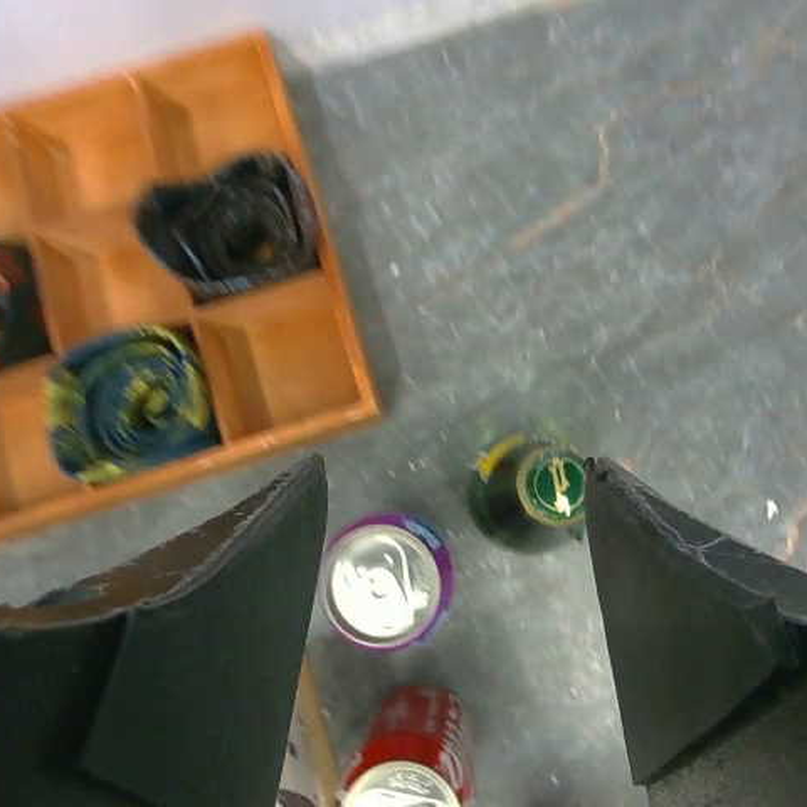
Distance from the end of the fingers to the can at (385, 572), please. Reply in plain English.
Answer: It's 6.6 inches.
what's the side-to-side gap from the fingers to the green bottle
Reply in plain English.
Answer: I'd say 1.0 inches right.
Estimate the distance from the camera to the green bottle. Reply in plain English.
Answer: Roughly 9.3 inches.
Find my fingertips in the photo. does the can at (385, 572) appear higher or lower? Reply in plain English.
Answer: The can at (385, 572) is lower in the photo.
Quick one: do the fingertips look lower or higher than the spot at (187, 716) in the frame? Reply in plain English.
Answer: In the frame, the fingertips appear higher than the spot at (187, 716).
